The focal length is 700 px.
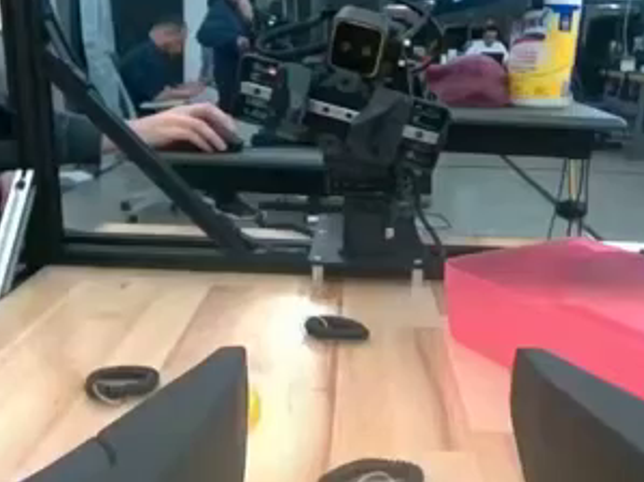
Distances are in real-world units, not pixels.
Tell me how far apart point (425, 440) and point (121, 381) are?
22.8 centimetres

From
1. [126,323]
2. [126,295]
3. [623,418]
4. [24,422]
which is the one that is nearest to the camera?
[623,418]

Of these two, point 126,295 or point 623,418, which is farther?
point 126,295

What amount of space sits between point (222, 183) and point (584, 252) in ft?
2.047

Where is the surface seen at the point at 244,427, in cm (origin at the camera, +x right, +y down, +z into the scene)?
(-1.1, 2.6, 9.8)

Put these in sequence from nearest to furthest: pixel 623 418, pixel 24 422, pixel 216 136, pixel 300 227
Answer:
pixel 623 418 < pixel 24 422 < pixel 300 227 < pixel 216 136

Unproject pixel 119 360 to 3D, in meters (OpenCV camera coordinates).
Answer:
(-0.163, 0.096, 0.558)

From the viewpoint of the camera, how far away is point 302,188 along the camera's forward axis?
113.7 centimetres

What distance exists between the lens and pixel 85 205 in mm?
928

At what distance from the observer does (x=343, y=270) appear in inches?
30.07

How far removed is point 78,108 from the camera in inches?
29.42

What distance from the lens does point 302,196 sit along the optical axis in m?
1.166

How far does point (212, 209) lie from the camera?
2.526 ft

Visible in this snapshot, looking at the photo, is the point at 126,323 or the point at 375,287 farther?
the point at 375,287

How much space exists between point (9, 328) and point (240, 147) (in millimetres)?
616

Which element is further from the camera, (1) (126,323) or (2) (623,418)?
(1) (126,323)

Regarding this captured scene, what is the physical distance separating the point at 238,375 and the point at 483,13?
124.9 cm

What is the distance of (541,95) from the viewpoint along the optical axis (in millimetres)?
1158

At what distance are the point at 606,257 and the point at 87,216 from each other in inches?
25.13

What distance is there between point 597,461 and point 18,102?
29.88 inches

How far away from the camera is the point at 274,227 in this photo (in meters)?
0.933

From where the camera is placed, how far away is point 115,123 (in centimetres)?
74.6

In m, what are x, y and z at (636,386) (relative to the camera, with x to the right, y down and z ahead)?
(0.208, 0.096, 0.460)
